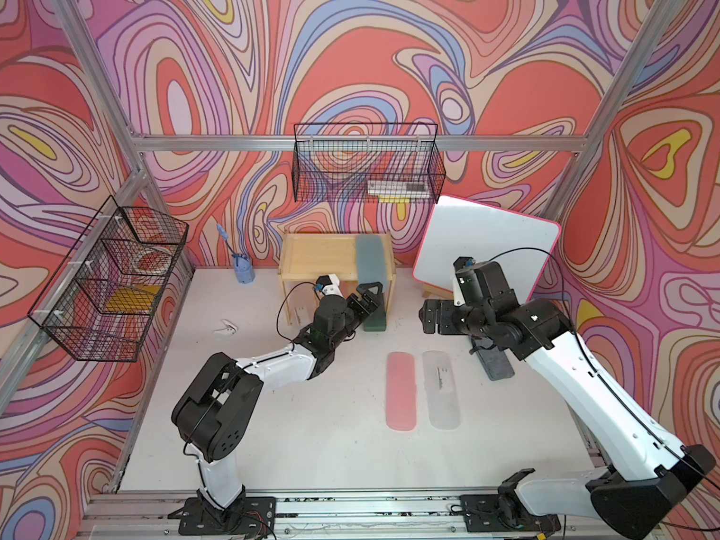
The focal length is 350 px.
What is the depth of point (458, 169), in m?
0.995
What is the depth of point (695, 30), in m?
0.655
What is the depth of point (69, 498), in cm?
71.3
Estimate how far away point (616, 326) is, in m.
0.834
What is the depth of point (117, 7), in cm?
71.1
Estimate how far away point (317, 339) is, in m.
0.724
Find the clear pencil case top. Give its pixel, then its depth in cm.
(442, 397), 92.4 cm
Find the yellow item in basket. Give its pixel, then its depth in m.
(134, 300), 0.732 m
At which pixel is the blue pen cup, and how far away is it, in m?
(244, 265), 1.130 m
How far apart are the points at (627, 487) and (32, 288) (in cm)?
96.1
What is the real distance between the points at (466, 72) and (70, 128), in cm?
88.6
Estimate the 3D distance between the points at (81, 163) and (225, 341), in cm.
55.7
